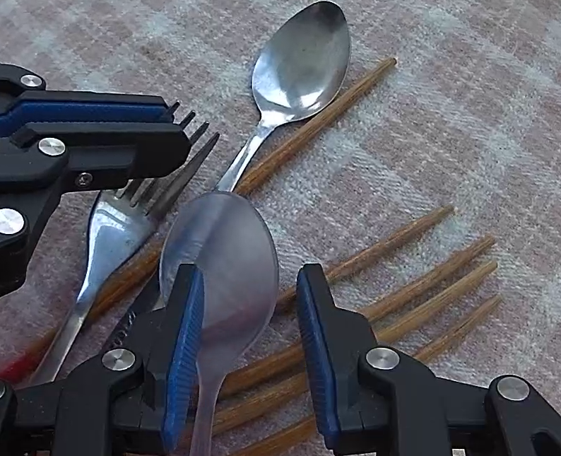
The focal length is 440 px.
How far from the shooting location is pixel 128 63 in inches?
6.53

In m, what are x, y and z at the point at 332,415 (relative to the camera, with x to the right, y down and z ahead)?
(0.010, 0.035, 0.075)

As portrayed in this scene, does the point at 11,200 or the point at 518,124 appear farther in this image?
the point at 518,124

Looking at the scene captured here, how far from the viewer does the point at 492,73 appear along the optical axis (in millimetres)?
152

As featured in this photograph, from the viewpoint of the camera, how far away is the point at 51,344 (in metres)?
0.14

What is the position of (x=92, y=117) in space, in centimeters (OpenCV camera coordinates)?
(-5.6, -3.2, 11.7)

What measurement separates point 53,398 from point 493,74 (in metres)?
0.18

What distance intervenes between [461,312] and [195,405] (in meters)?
0.09

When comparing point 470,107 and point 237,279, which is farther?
point 470,107

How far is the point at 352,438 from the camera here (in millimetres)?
72

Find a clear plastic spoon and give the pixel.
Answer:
(220,261)

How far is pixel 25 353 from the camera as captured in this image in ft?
0.44

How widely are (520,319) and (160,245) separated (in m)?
0.12

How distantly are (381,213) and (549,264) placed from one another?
2.55 inches

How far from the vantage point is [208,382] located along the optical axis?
0.417ft

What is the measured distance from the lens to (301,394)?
0.421ft

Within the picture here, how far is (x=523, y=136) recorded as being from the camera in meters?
0.14

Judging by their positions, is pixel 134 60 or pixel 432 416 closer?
pixel 432 416
